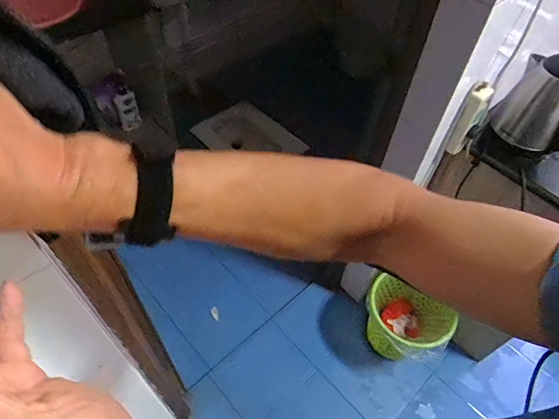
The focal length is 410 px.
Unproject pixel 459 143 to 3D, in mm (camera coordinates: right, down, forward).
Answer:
(438, -161, 988)

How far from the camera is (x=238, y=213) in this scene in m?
0.27

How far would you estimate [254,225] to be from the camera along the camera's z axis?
27.8cm

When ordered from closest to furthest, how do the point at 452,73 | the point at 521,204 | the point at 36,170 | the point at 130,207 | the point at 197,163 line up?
the point at 36,170, the point at 130,207, the point at 197,163, the point at 452,73, the point at 521,204

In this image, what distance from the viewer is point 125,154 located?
0.26 meters

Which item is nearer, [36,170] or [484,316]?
[36,170]

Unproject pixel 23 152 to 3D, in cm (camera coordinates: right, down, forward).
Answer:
(-13.3, -3.0, 21.1)

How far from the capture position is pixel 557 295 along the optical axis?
0.780 feet

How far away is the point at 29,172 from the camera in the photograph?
0.21m

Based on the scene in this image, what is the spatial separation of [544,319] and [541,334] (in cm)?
1.1

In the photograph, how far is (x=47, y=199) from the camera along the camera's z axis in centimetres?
22.3

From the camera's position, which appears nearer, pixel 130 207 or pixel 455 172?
pixel 130 207

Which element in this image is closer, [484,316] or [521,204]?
[484,316]

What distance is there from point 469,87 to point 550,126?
0.21 metres

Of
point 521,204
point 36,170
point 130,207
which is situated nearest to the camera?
point 36,170

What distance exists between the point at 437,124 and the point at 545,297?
78.9cm

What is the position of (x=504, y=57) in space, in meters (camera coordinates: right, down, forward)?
(0.708, -0.481, 1.281)

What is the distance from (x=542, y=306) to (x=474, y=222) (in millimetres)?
68

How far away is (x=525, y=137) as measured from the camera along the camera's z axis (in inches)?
37.07

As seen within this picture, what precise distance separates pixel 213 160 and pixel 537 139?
0.93m

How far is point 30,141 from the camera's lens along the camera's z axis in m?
0.22

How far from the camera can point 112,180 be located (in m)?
0.24

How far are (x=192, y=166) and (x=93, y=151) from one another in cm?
6.0
